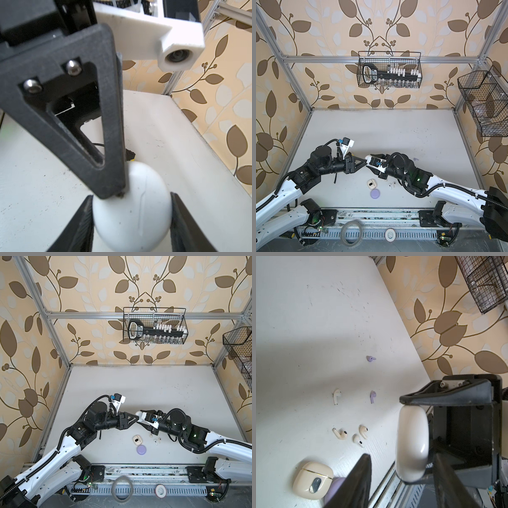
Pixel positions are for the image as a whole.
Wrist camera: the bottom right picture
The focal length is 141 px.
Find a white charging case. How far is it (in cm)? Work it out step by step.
Location: (411, 430)
Opposite edges: (396, 443), (429, 444)
Apparent size = sqrt((429 - 396)^2 + (444 - 443)^2) = 33 px
Physical size: about 2.3 cm
Depth = focal length * physical size / apparent size = 141 * 2.3 / 33 = 9.8 cm
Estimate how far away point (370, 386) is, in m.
0.398
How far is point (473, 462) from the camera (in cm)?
12.3
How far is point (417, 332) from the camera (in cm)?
75.0
